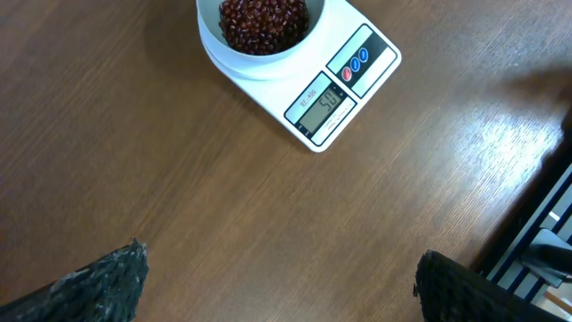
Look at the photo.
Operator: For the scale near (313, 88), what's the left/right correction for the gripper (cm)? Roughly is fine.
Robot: Maybe 3 cm to the right.
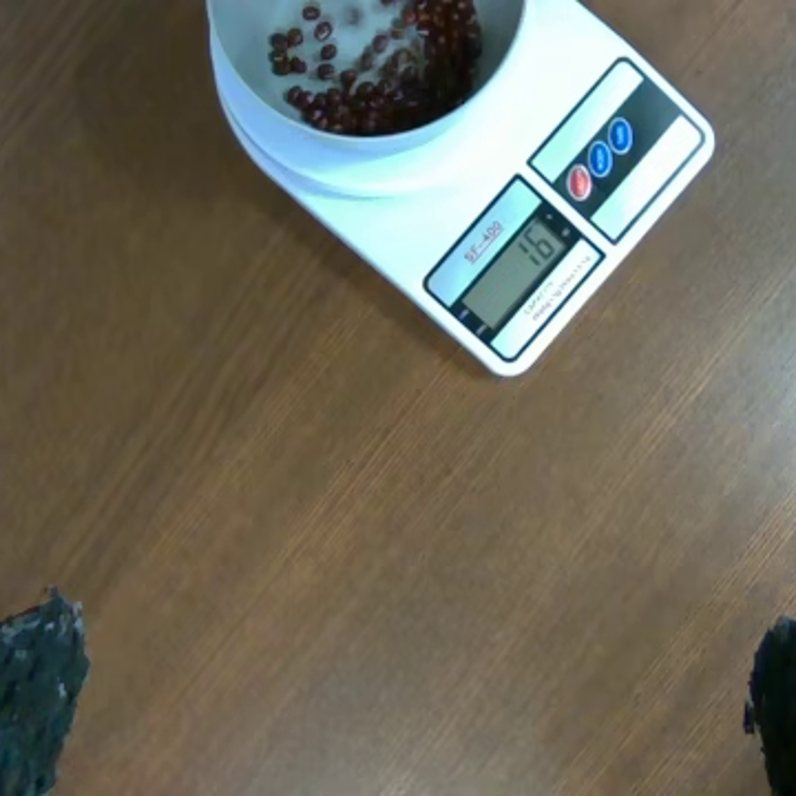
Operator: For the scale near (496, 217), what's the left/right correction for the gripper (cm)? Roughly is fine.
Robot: Maybe 3 cm to the right.
